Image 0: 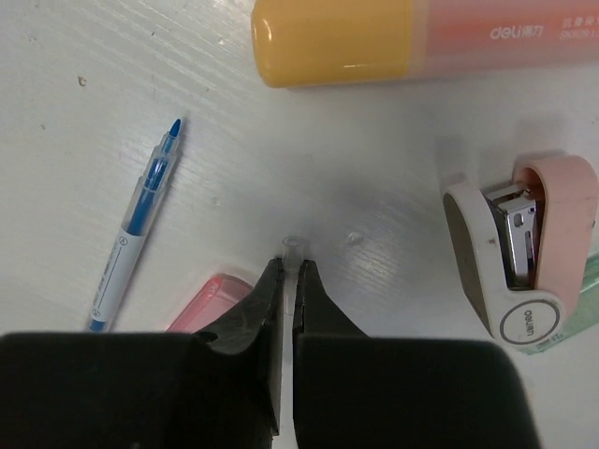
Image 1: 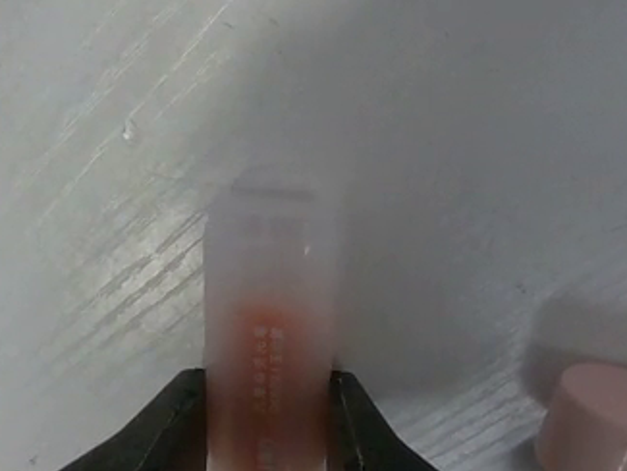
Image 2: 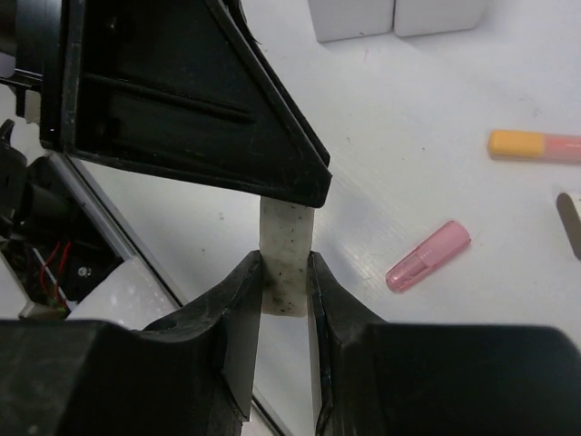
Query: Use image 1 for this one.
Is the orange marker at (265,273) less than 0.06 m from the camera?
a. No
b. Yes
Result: a
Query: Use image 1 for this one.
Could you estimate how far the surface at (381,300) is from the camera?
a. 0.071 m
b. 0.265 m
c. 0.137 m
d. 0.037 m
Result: c
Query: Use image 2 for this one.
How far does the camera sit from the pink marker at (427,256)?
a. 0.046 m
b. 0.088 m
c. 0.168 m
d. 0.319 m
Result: d
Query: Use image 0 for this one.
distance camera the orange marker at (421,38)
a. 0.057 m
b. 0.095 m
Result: b
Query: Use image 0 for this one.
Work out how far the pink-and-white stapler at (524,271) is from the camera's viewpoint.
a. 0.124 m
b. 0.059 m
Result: a
